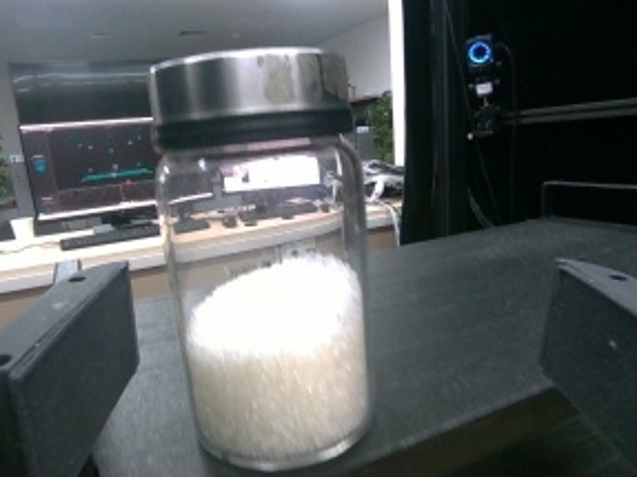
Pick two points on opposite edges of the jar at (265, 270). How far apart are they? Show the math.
Actual size ~ 11.7 cm
Edge pixels: (249, 52), (281, 468)
Apparent size = sqrt((281 - 249)**2 + (468 - 52)**2) = 417 px
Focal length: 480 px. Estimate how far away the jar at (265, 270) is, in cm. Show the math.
Distance from the camera = focal length * actual size / apparent size = 480 * 11.7 / 417 = 13.5 cm
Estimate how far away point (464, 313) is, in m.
0.236
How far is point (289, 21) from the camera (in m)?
5.367
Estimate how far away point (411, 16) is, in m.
1.230
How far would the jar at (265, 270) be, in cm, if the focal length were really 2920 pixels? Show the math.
Distance from the camera = focal length * actual size / apparent size = 2920 * 11.7 / 417 = 81.9 cm
